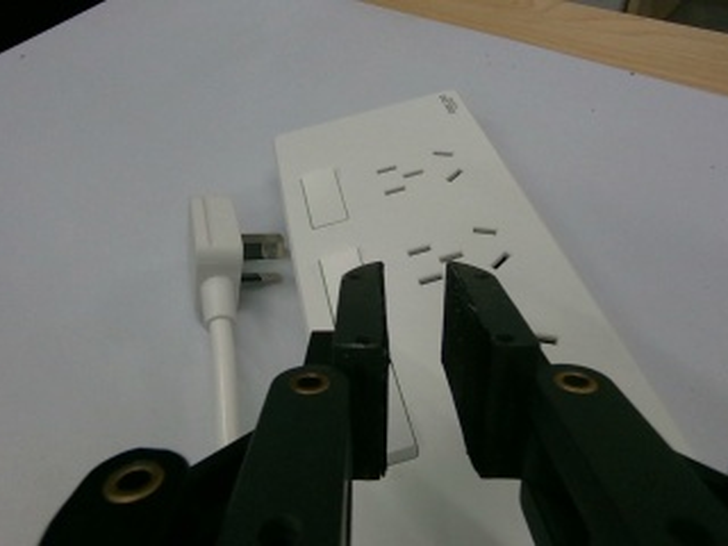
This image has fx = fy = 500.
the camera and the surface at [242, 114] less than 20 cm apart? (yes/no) no
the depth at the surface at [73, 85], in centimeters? Close to 33.6 cm.
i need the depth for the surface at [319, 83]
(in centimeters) It's about 28.9 cm away.
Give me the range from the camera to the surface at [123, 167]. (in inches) I'd say 10.5 in.
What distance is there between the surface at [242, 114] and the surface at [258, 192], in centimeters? I get 7.0 cm.
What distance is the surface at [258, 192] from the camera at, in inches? Somewhere near 9.3 in.
